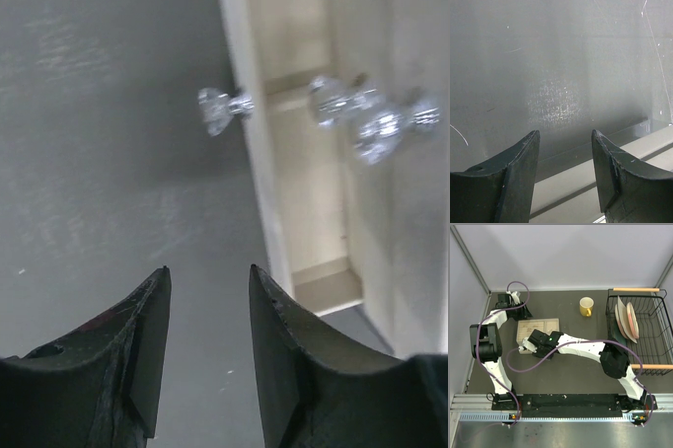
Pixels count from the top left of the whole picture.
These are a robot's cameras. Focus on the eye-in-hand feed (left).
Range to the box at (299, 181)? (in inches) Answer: 7.9 inches
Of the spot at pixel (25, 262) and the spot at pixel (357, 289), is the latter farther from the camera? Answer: Yes
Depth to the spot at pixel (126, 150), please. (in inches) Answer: 6.9 inches
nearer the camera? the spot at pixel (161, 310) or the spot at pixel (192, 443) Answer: The spot at pixel (161, 310)
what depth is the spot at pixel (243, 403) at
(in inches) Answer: 10.5 inches
